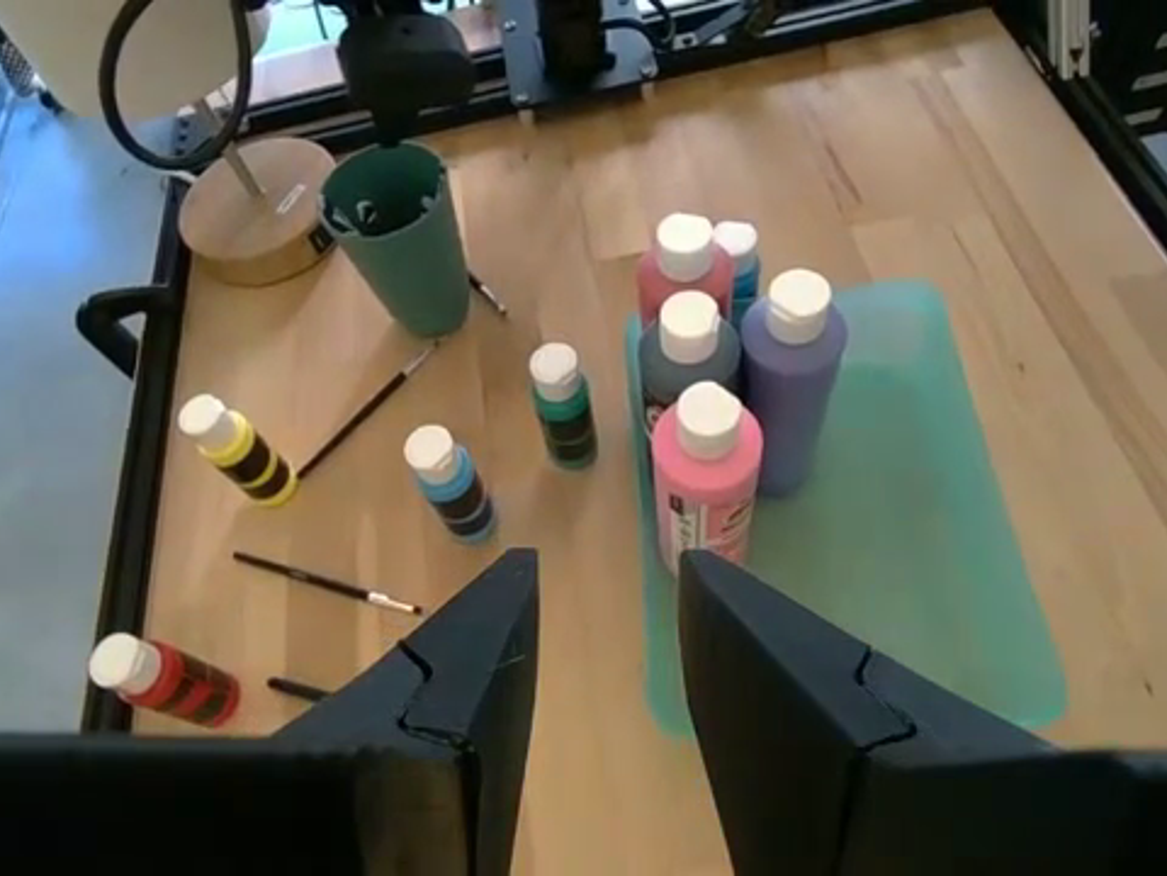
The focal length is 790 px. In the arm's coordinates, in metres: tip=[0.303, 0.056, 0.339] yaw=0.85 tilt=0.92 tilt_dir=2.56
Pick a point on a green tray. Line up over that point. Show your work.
Green tray: at (883, 546)
Spot straight below the gripper: (673, 838)
Error right in the picture ~ 0.134 m
Error up in the picture ~ 0.150 m
Picture right, in the arm's axes = (cos(yaw), sin(yaw)) = (cos(0.85), sin(0.85)) = (0.660, 0.751)
Picture up, in the arm's axes = (-sin(yaw), cos(yaw)) = (-0.751, 0.660)
Move = error right * picture right + error up * picture up = 0.134 * (0.660, 0.751) + 0.150 * (-0.751, 0.660) = (-0.024, 0.200) m
Goal = tip + move = (0.303, 0.056) + (-0.024, 0.200) = (0.279, 0.256) m
Distance to move = sqrt((-0.024)**2 + 0.200**2) = 0.201 m
Lined up before moving (within 0.02 m)? 0.201 >= 0.02, so no
